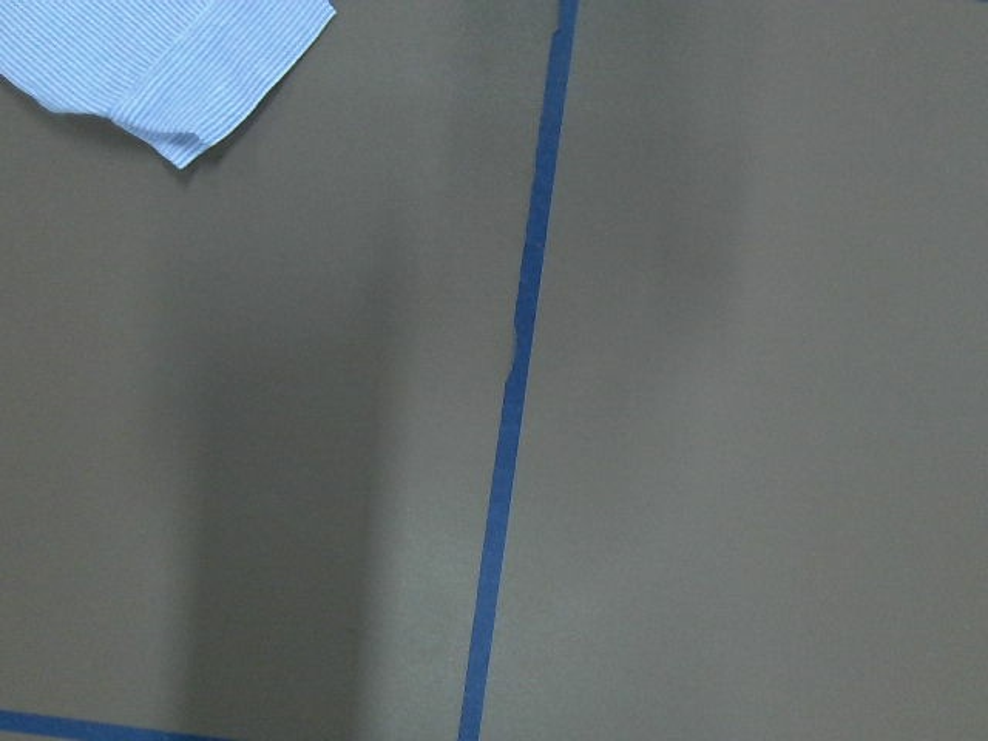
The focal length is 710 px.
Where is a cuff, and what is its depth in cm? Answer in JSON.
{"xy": [235, 53], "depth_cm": 32.0}
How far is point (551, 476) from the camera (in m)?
0.332
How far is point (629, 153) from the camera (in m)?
0.325
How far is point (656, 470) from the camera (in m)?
0.333
